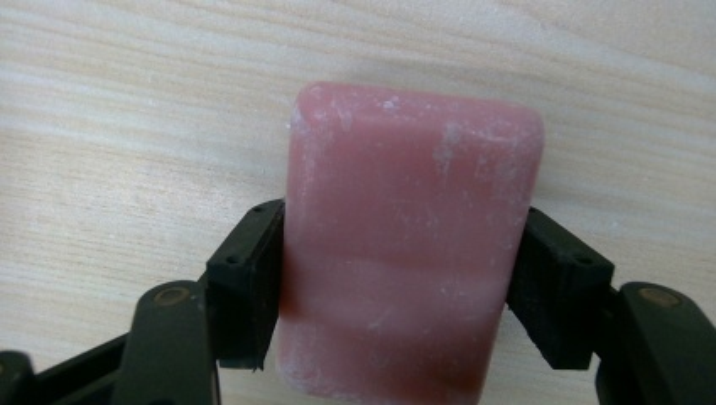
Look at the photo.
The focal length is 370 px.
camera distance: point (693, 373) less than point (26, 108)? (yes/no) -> yes
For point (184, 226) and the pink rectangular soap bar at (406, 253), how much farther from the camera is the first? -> 0.045 m
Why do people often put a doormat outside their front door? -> It lets people wipe dirt and water off their shoes before they come inside.
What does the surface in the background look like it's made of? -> Light wood or wood-look laminate
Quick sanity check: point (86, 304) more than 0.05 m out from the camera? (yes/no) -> yes
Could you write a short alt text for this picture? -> A black gripper holds a pink, soap-like bar above a pale wood-grain surface.
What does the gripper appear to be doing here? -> It seems to be grasping the object between its two jaws, perhaps to pick it up or put it down.
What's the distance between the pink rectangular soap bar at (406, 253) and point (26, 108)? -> 0.121 m
